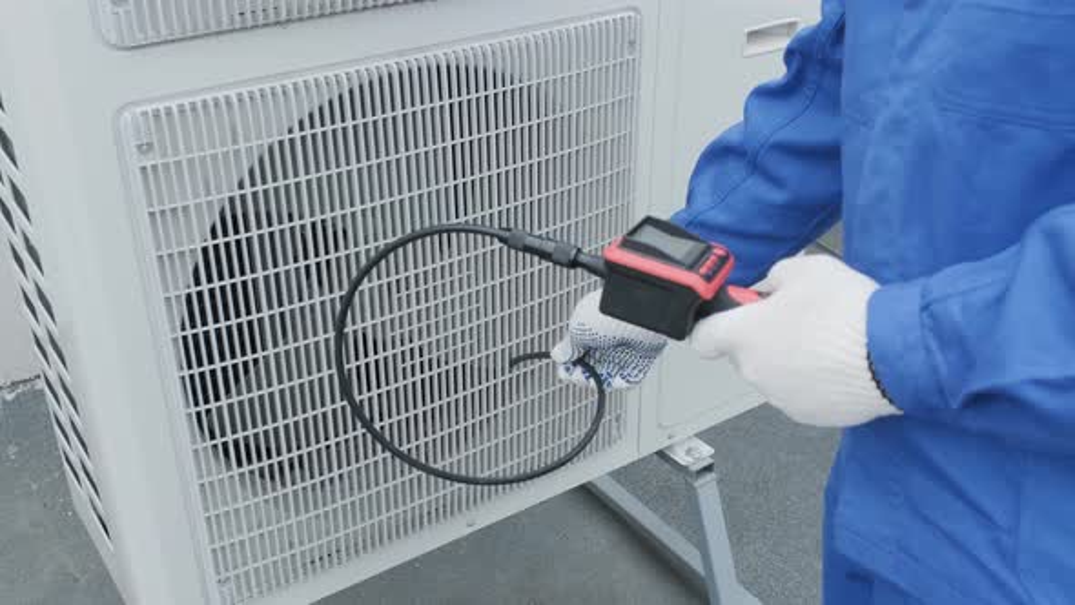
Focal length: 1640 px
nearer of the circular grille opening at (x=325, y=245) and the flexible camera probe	flexible camera probe
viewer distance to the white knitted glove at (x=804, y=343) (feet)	4.0
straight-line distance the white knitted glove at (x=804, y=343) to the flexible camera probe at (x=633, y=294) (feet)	0.5
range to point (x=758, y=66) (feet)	5.8
